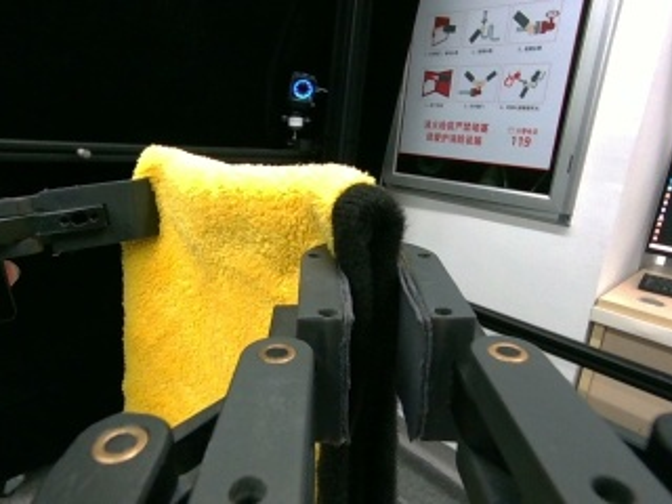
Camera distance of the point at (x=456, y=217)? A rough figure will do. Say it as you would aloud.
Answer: One thousand four hundred thirty-five millimetres.
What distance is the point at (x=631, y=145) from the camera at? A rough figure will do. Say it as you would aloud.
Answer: One thousand ninety-three millimetres.
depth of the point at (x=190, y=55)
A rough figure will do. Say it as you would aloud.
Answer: One thousand one hundred three millimetres.
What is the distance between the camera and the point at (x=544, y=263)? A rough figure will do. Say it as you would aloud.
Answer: One thousand two hundred sixty-five millimetres.
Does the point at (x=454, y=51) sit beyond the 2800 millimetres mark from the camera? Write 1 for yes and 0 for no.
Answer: 0
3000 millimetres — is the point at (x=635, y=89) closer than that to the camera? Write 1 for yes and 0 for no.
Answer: 1
